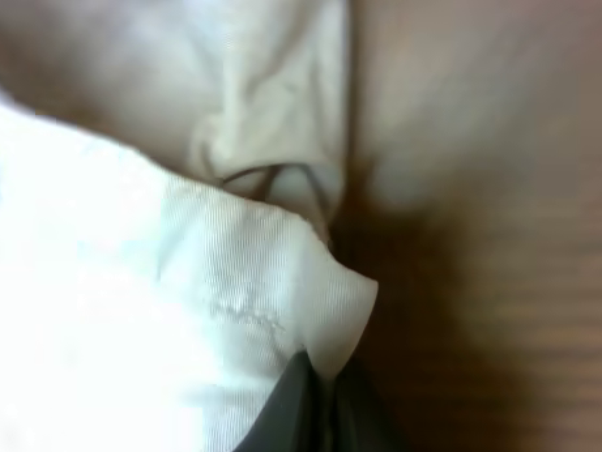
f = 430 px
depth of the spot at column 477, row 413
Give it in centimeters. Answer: 15.1 cm
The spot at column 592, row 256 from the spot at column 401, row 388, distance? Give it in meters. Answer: 0.081 m
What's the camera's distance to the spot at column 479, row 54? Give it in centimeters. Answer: 13.6 cm
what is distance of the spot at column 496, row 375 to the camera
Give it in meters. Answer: 0.147 m
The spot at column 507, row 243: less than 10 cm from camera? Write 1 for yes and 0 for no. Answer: 0
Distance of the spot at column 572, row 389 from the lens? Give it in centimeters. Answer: 14.1 cm
